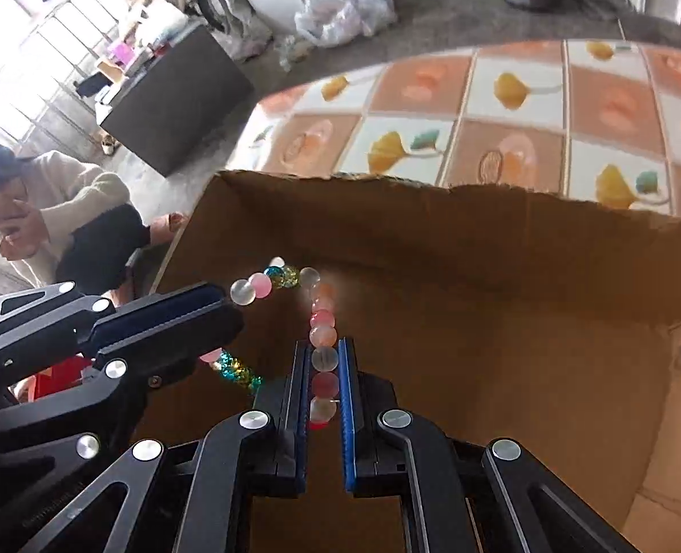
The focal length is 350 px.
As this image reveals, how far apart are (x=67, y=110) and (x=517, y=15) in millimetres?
2463

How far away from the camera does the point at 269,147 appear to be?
1.227 ft

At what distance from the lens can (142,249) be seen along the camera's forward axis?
1.168m

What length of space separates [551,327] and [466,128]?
185 mm

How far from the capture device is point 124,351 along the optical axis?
0.102 metres

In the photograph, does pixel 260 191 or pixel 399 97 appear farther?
pixel 399 97

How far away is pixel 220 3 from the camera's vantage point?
125.1 cm

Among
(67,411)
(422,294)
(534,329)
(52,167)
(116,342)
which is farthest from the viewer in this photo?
(52,167)

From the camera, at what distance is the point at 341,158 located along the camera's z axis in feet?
1.060

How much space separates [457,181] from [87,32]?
8.208 ft

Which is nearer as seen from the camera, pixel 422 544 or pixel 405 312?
pixel 422 544

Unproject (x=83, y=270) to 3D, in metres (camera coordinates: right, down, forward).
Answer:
(-0.739, -0.011, 0.813)

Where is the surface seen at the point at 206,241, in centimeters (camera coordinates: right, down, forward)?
(-8.2, -2.1, 20.4)

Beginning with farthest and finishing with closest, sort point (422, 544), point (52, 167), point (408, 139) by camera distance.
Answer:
point (52, 167) > point (408, 139) > point (422, 544)

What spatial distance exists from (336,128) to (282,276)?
0.245m

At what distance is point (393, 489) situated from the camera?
0.067m

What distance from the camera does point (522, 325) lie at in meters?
0.204

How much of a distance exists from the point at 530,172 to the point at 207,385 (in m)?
0.289

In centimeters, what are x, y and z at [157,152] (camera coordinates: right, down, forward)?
(-72.7, -49.1, 120.2)

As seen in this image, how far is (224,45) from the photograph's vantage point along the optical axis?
4.584 feet

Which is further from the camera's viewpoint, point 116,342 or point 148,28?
point 148,28

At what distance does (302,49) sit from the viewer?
1219 mm

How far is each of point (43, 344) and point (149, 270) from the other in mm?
1163
